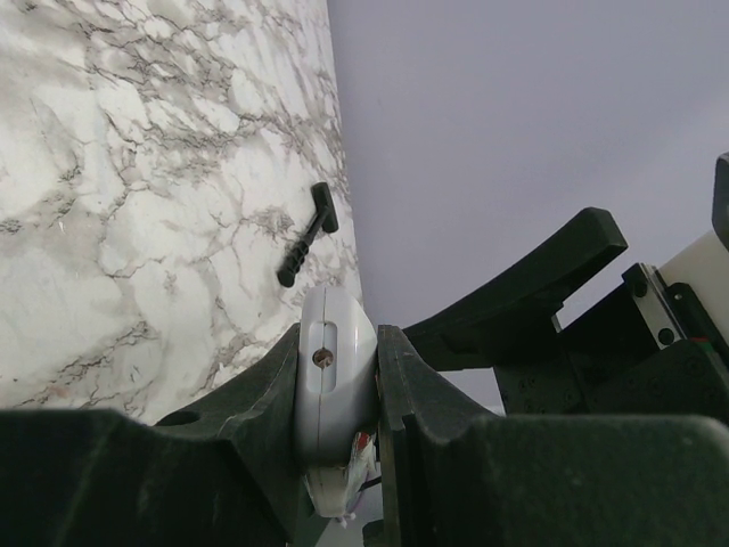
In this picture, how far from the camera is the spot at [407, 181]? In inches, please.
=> Approximately 33 inches.
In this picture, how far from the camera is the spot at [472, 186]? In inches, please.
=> Approximately 32 inches.
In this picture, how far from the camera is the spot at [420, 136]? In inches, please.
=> Approximately 33 inches.
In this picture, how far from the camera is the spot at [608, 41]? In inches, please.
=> Approximately 30 inches.
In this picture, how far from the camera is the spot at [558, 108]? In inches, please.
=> Approximately 31 inches.
